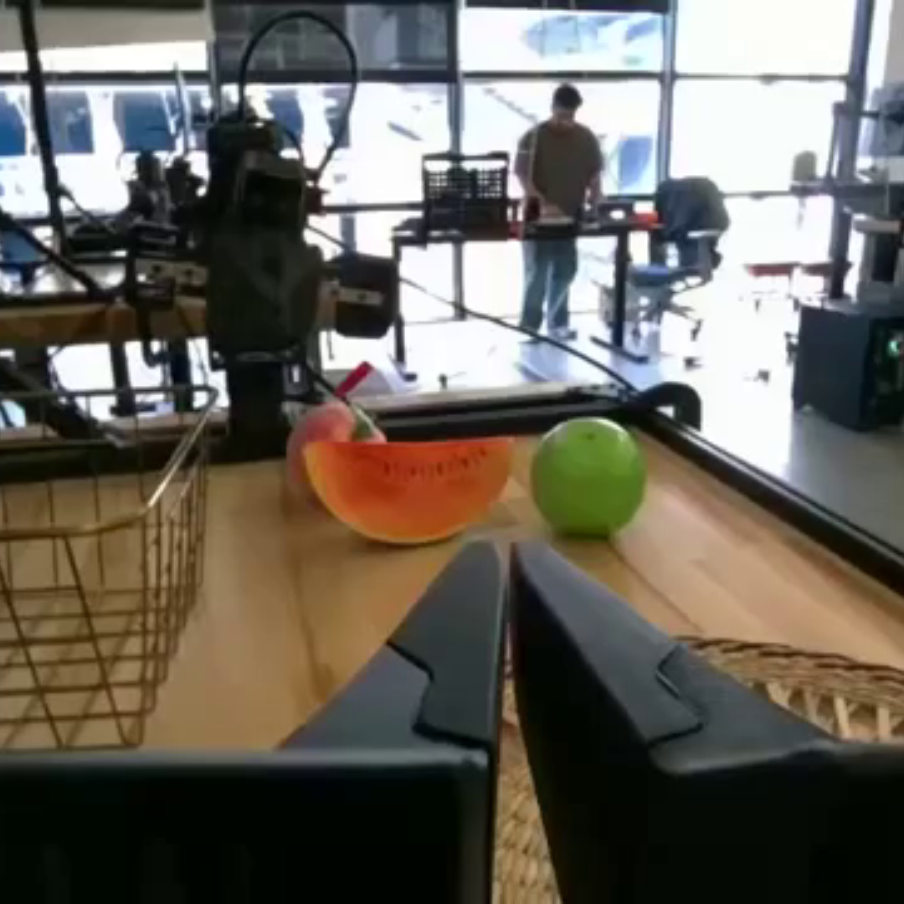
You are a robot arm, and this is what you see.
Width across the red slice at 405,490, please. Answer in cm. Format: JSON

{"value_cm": 6.8}

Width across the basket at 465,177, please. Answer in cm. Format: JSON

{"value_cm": 43.8}

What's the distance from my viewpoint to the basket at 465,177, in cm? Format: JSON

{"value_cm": 428.0}

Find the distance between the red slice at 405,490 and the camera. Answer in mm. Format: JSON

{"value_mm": 552}

